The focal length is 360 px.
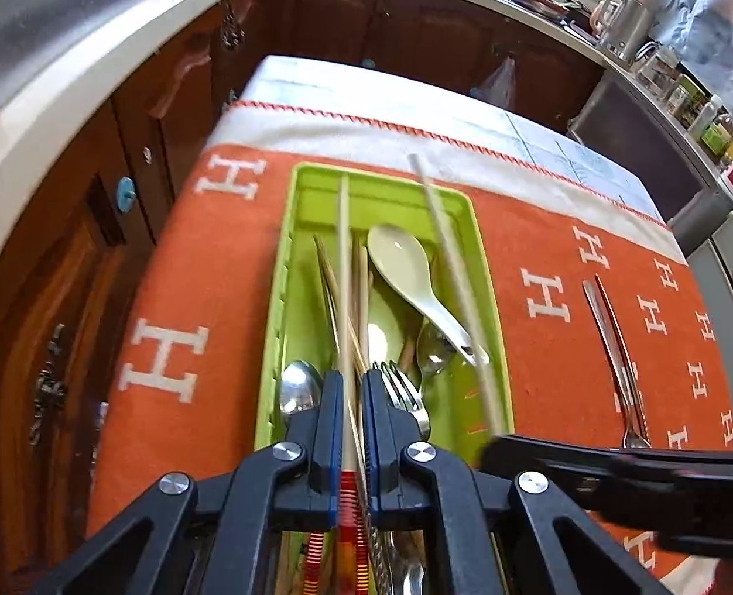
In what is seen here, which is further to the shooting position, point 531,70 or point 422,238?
point 531,70

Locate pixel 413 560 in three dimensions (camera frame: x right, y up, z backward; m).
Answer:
(0.024, -0.125, -0.137)

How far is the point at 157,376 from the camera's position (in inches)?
6.57

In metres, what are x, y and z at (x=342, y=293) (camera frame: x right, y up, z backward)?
(-0.012, 0.002, -0.184)

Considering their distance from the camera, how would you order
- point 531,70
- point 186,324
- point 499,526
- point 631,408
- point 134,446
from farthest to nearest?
point 531,70 → point 631,408 → point 186,324 → point 134,446 → point 499,526

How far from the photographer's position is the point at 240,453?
0.161m

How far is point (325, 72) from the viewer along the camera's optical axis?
1.256 feet

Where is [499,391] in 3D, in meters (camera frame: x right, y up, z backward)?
(0.066, -0.046, -0.166)

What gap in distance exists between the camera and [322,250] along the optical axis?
0.230 meters

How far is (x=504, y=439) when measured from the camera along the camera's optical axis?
0.348ft

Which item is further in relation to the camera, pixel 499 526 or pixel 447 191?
pixel 447 191

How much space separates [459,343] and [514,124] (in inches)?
15.72

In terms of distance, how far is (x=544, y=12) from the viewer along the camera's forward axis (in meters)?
0.864

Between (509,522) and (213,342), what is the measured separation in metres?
0.171

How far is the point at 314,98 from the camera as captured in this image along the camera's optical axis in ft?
1.116

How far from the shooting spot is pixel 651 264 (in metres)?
0.358

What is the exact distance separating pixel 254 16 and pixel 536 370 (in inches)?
35.81

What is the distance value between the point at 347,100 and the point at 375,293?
0.817 feet

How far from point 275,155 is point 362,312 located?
16.1 cm

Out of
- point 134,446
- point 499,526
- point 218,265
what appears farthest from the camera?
point 218,265

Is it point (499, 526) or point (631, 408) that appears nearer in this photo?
point (499, 526)

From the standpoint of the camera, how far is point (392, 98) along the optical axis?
0.377 m

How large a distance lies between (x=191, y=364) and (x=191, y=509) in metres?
0.130
